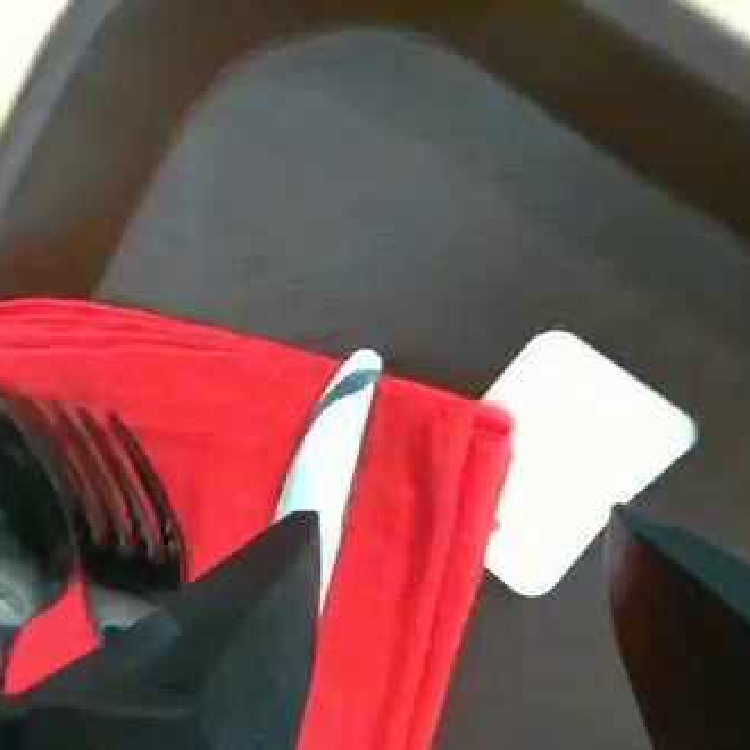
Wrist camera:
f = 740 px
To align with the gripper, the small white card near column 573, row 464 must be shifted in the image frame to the left.
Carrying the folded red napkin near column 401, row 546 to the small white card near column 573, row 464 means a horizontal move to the right in the frame.
